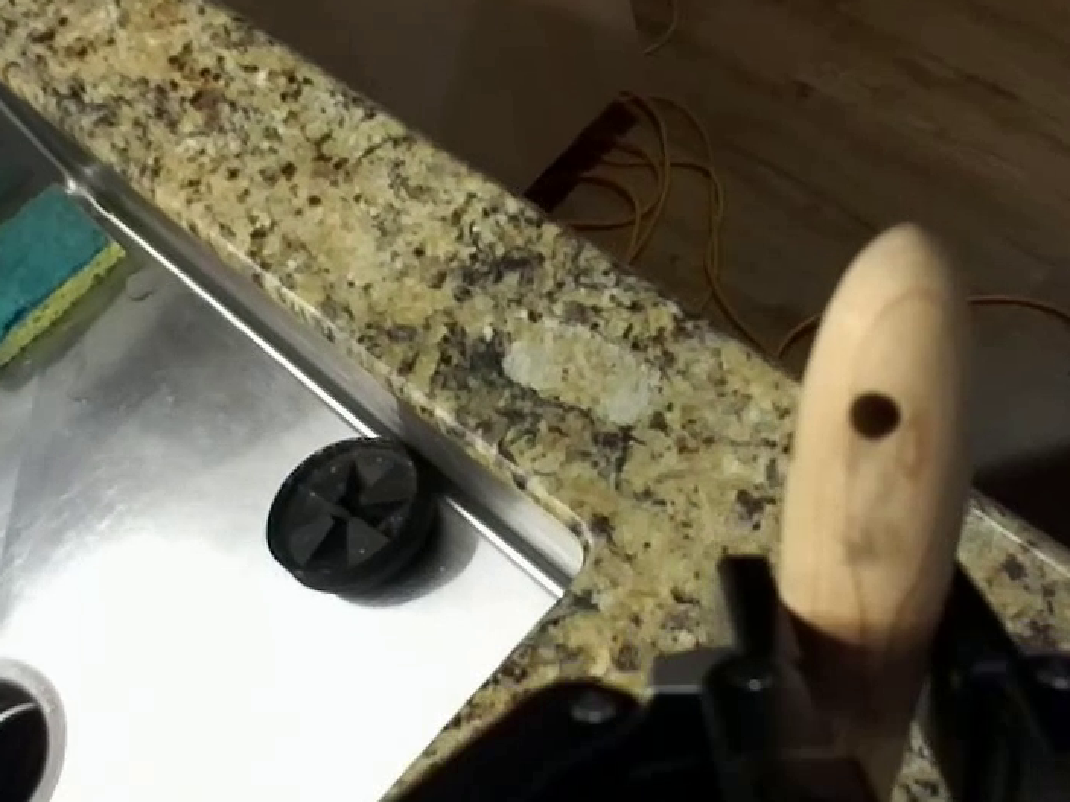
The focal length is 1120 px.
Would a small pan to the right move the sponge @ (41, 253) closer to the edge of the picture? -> yes
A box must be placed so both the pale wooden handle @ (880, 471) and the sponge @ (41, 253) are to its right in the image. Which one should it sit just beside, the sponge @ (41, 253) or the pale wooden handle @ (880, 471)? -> the sponge
